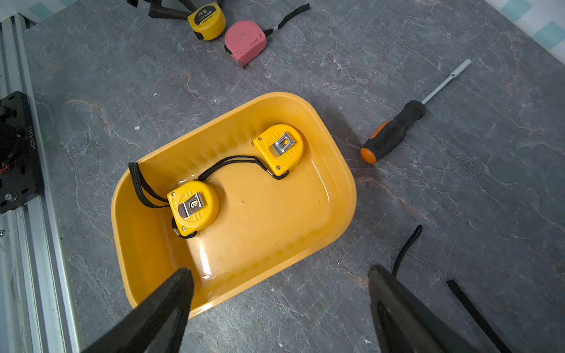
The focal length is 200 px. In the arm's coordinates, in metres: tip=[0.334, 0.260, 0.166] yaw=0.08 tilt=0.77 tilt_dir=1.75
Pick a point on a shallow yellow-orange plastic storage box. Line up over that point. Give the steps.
Shallow yellow-orange plastic storage box: at (279, 219)
Going straight down, the gripper lands at: (288, 260)
Error right in the picture ≈ -0.014 m
Error up in the picture ≈ 0.038 m
Picture right, in the arm's axes = (cos(yaw), sin(yaw)) = (cos(0.08), sin(0.08)) = (0.997, 0.080)
Picture up, in the arm's axes = (-sin(yaw), cos(yaw)) = (-0.080, 0.997)
Move = error right × picture right + error up × picture up = -0.014 × (0.997, 0.080) + 0.038 × (-0.080, 0.997) = (-0.017, 0.037) m
Target = tip + move = (0.334, 0.260) + (-0.017, 0.037) = (0.317, 0.297) m
Distance to move = √((-0.017)² + 0.037²) = 0.041 m
Already lined up (within 0.02 m)? 0.041 ≥ 0.02, so no
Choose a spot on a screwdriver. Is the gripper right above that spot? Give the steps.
Screwdriver: at (387, 137)
Going straight down, the gripper lands at: (288, 260)
Error right in the picture ≈ 0.116 m
Error up in the picture ≈ 0.125 m
Picture right, in the arm's axes = (cos(yaw), sin(yaw)) = (cos(0.08), sin(0.08)) = (0.997, 0.080)
Picture up, in the arm's axes = (-sin(yaw), cos(yaw)) = (-0.080, 0.997)
Move = error right × picture right + error up × picture up = 0.116 × (0.997, 0.080) + 0.125 × (-0.080, 0.997) = (0.106, 0.134) m
Target = tip + move = (0.334, 0.260) + (0.106, 0.134) = (0.440, 0.394) m
Distance to move = √(0.106² + 0.134²) = 0.171 m
Lined up (within 0.02 m)? 0.171 ≥ 0.02, so no
